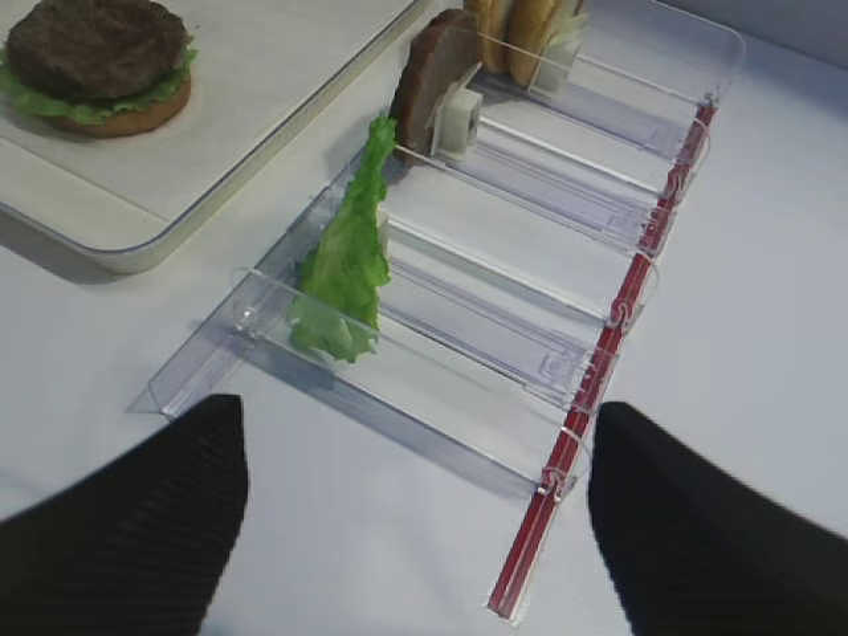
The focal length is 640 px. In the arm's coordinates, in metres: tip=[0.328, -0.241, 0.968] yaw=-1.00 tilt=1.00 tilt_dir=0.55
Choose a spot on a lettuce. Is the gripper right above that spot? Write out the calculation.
Lettuce: pixel (346, 259)
Where the gripper would land: (408, 608)
Offset right in the picture ≈ -0.030 m
Offset up in the picture ≈ 0.123 m
Picture right, in the arm's axes = (cos(yaw), sin(yaw)) = (cos(-1.00), sin(-1.00)) = (0.540, -0.841)
Picture up, in the arm's axes = (-sin(yaw), cos(yaw)) = (0.841, 0.540)
Move = offset right · picture right + offset up · picture up = -0.030 · (0.540, -0.841) + 0.123 · (0.841, 0.540) = (0.087, 0.092) m
Target = tip + move = (0.328, -0.241) + (0.087, 0.092) = (0.415, -0.149) m
Distance to move = √(0.087² + 0.092²) = 0.127 m
Lined up (within 0.02 m)? 0.127 ≥ 0.02, so no
